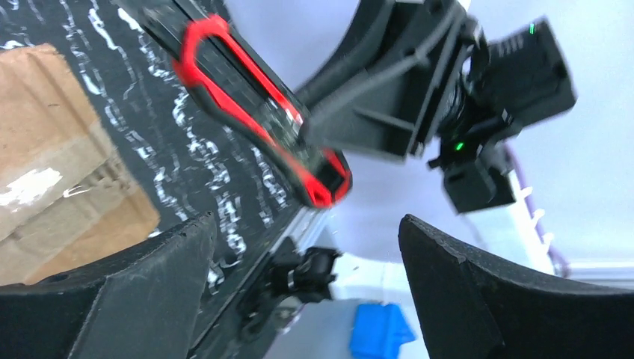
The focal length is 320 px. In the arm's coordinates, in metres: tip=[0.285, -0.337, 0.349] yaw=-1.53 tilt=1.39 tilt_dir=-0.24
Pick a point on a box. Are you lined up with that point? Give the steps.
Box: at (78, 211)
Spot straight below the gripper: (26, 263)
Gap right in the image ≈ -0.047 m (measured parallel to the ground, though from here the point appears right of the landing spot)
Gap up in the image ≈ 0.012 m
Image right, in the arm's axes = (cos(yaw), sin(yaw)) = (cos(-1.53), sin(-1.53)) = (0.041, -0.999)
Image up, in the arm's axes = (-sin(yaw), cos(yaw)) = (0.999, 0.041)
Move = gap right × image right + gap up × image up = -0.047 × (0.041, -0.999) + 0.012 × (0.999, 0.041) = (0.010, 0.047) m
Target = tip + move = (0.285, -0.337) + (0.010, 0.047) = (0.295, -0.290) m
Distance to move = √(0.010² + 0.047²) = 0.048 m
Lined up (within 0.02 m)? 0.048 ≥ 0.02, so no
